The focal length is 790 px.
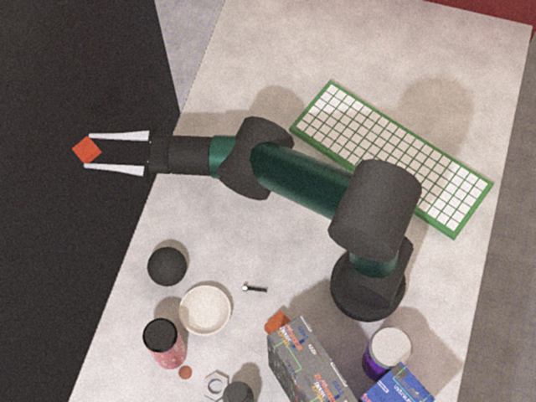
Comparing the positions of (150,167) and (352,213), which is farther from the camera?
(150,167)

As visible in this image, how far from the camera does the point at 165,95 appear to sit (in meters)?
2.177

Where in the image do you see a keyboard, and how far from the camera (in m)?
(386, 139), 1.432 m

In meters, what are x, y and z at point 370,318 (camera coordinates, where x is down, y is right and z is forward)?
(0.193, 0.168, 1.291)

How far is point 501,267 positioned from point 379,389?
4.517 feet

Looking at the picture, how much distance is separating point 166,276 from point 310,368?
1.075 feet

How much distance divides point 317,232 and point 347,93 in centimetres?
28.0

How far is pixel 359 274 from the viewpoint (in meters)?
1.186

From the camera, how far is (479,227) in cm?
138.0

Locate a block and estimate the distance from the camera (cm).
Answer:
(86, 150), 133.9 cm

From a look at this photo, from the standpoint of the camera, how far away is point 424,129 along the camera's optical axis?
145.8 cm

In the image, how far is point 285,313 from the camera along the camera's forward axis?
1324 millimetres

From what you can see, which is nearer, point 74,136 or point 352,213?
point 352,213

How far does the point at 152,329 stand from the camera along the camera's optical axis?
1.180m

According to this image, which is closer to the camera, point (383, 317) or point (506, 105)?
point (383, 317)

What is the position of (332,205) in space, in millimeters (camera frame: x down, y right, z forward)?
(6, 88, 1072)

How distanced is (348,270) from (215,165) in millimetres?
276

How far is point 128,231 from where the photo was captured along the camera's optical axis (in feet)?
7.141

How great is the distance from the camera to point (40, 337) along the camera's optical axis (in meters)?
1.735
